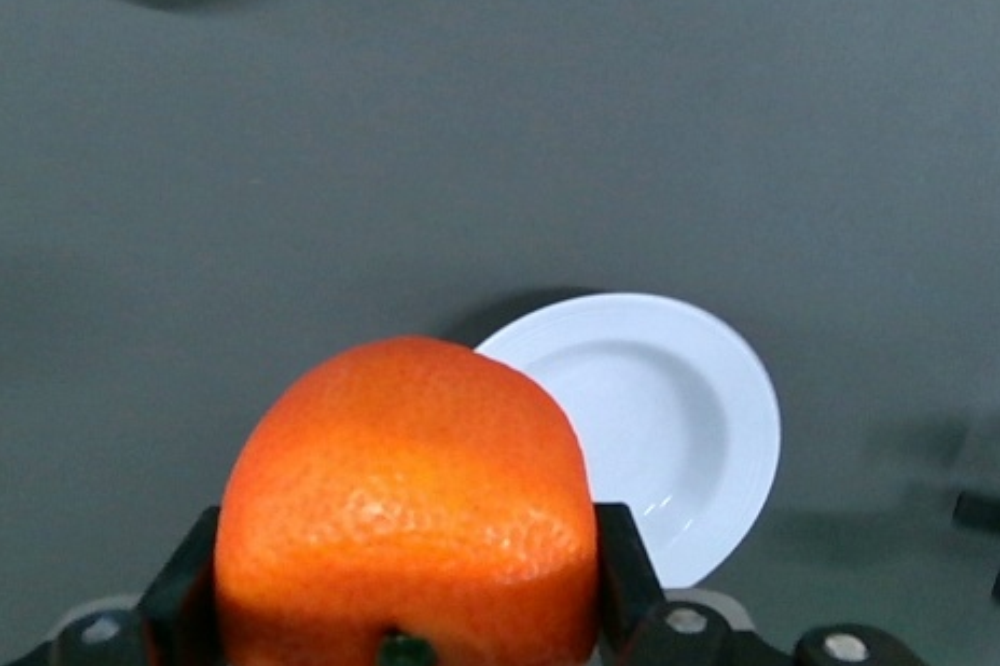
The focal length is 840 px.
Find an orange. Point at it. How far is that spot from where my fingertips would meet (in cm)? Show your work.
Where the fingertips would meet: at (419, 577), depth ≈ 16.4 cm
Orange: at (406, 531), depth ≈ 11.9 cm
Forward = object depth − fingertip depth = 11.9 − 16.4 = -4.5 cm
Right of the fingertips ≈ 0.1 cm
Down from the fingertips ≈ -2.4 cm
Straight-line distance = √(forward² + right² + down²) = √((-4.5)² + 0.1² + (-2.4)²) = 5.1 cm
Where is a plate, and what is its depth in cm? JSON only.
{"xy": [664, 393], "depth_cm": 50.6}
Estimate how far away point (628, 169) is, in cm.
47.0
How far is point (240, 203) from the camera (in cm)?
44.5
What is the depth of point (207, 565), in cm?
13.5
